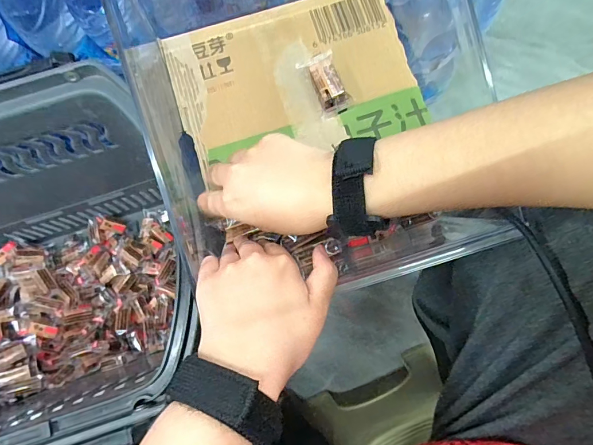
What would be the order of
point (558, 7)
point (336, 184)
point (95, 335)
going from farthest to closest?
point (558, 7) → point (95, 335) → point (336, 184)

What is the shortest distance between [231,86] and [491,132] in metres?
0.246

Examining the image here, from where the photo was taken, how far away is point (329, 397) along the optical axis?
640 millimetres

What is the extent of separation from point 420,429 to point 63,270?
1.922ft

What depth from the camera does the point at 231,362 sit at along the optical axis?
191 mm

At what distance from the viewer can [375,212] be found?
21.3cm

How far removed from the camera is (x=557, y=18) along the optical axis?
77.8 centimetres

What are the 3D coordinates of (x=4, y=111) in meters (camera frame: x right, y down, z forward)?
(-0.316, -0.120, 0.393)

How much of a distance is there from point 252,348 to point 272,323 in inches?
0.76

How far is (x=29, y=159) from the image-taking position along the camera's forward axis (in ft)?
1.532

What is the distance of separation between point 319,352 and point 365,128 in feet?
1.622

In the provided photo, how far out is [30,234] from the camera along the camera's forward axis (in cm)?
64.0

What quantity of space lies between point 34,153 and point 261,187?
14.96 inches

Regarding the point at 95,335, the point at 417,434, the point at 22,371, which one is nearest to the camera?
the point at 417,434

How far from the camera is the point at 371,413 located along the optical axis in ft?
1.656

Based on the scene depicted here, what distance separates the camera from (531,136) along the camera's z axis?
0.175m

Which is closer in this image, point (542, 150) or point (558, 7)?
point (542, 150)

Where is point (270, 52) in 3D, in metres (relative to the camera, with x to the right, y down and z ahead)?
(-0.025, -0.164, 0.349)

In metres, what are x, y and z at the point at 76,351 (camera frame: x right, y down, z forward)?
(-0.352, 0.206, 0.582)

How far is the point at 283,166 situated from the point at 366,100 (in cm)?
14.2

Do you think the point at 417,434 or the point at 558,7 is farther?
the point at 558,7

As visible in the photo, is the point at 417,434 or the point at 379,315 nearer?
the point at 417,434

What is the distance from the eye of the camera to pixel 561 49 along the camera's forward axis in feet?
2.539
